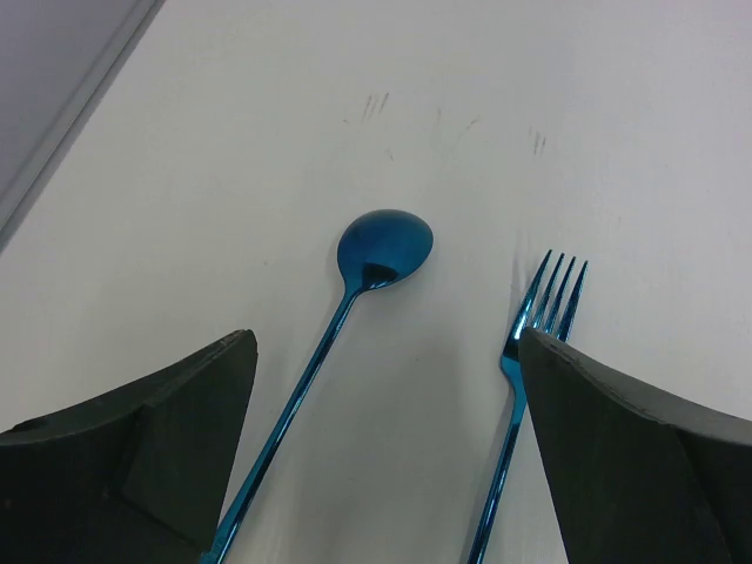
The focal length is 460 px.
### Fingertips: closer than 6 centimetres to the blue spoon at pixel (384, 246)?
no

### Tell me how far the end effector's fingertips are from the outer handle at pixel (228, 528). No need to be exact. Don't use digits.
ten centimetres

### distance gripper fingertips→the fork at pixel (487, 525)? No need to be exact. Don't use digits.
eight centimetres

